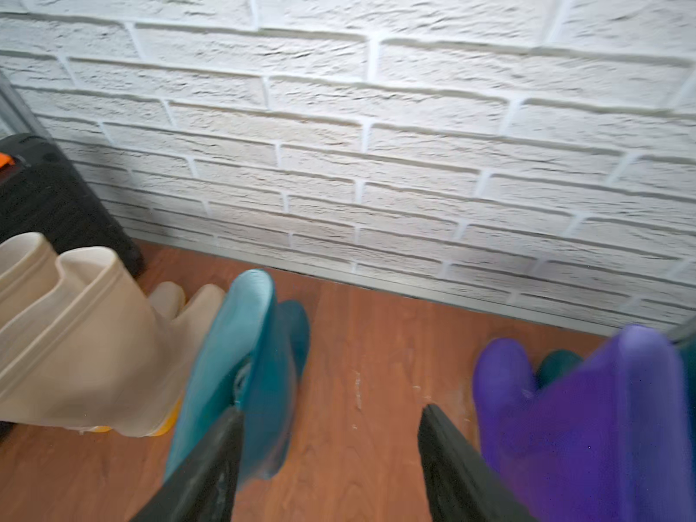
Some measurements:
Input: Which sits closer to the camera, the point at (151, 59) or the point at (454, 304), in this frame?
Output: the point at (151, 59)
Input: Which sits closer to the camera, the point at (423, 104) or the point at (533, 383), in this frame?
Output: the point at (423, 104)
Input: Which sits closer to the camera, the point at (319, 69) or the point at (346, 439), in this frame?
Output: the point at (319, 69)
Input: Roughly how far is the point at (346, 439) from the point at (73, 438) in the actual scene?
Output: roughly 0.413m
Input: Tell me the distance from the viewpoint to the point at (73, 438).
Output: roughly 0.426m
